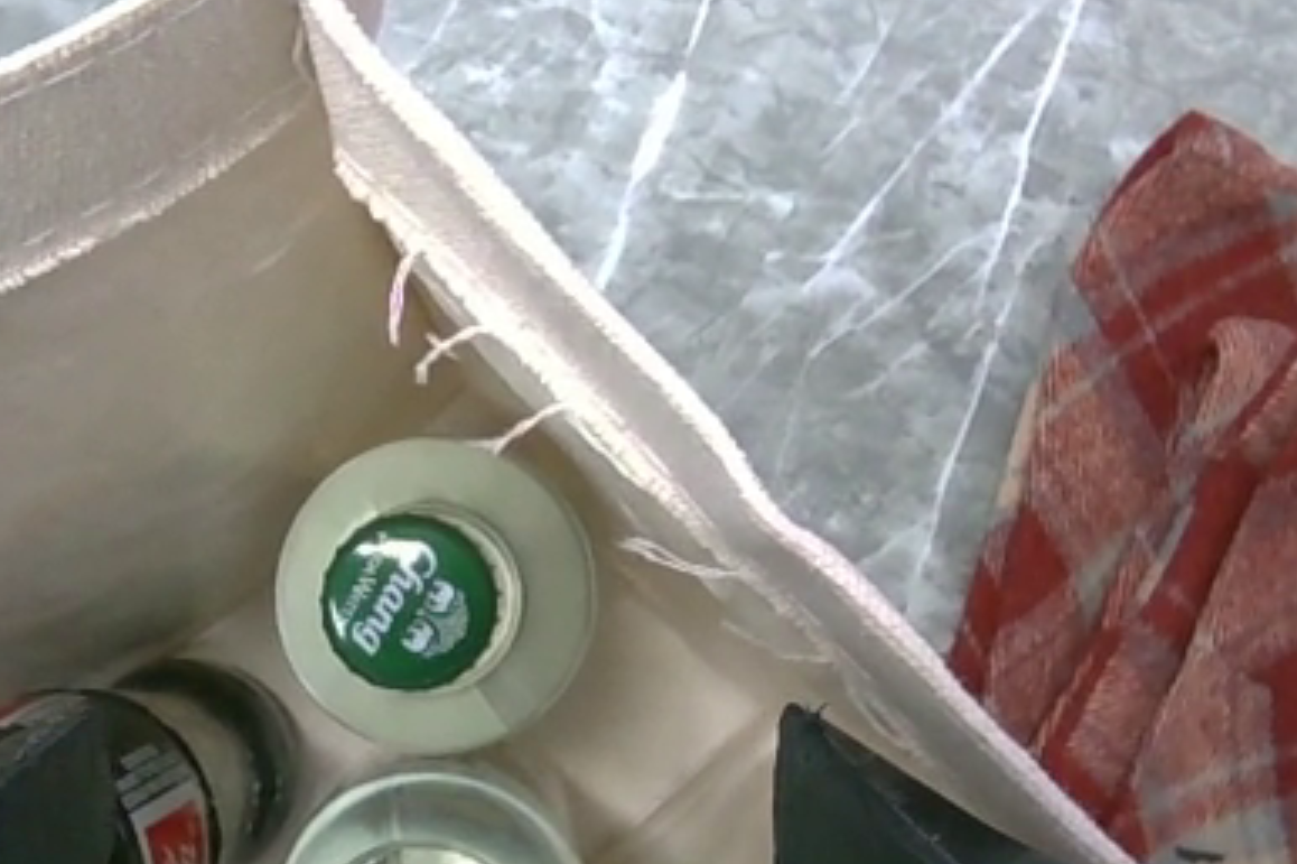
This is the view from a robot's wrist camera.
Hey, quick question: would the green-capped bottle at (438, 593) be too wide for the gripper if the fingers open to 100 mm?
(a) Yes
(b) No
(b)
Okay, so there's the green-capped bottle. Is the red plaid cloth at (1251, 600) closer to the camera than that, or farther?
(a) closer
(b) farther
(b)
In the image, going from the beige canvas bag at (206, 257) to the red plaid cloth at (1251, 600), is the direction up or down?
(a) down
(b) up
(a)
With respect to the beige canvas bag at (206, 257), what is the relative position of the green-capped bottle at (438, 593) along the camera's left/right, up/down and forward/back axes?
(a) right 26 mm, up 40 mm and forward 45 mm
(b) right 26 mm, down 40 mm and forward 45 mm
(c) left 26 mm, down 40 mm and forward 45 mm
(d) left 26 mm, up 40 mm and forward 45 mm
(b)
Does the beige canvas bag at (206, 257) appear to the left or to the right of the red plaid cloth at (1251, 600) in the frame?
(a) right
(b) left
(b)
